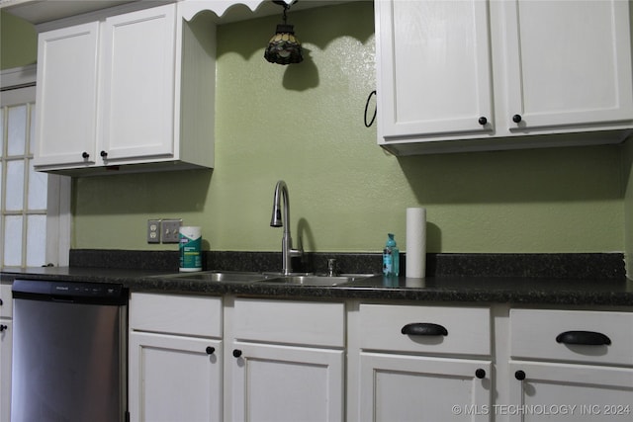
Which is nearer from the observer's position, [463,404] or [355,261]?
[463,404]

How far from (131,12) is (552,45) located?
6.06 ft

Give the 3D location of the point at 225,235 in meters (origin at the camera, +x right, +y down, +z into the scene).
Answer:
(-0.46, 0.12, 2.29)

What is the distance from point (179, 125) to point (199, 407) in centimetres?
120

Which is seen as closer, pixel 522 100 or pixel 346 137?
pixel 522 100

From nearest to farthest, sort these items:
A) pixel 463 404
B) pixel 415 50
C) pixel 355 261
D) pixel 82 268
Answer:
1. pixel 463 404
2. pixel 415 50
3. pixel 355 261
4. pixel 82 268

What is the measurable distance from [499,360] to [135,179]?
2.01m

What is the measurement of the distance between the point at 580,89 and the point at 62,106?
2299mm

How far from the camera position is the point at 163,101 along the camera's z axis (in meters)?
2.11

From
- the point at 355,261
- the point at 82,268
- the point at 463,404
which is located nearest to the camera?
the point at 463,404

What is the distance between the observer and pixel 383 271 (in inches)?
76.7

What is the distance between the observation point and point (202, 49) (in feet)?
7.45

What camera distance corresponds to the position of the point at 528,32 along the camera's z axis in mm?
1583

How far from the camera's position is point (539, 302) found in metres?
1.31

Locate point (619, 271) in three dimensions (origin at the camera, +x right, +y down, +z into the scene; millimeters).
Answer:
(1125, 224, 1706)

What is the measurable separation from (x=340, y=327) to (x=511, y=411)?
21.6 inches

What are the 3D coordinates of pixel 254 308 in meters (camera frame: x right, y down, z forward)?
(-0.21, 0.34, 1.57)

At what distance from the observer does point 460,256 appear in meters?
1.89

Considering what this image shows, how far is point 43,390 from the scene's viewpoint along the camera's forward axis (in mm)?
1894

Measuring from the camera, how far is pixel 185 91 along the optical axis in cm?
214

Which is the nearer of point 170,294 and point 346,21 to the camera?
point 170,294

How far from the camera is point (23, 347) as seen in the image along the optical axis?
195cm

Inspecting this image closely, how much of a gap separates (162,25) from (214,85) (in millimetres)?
367
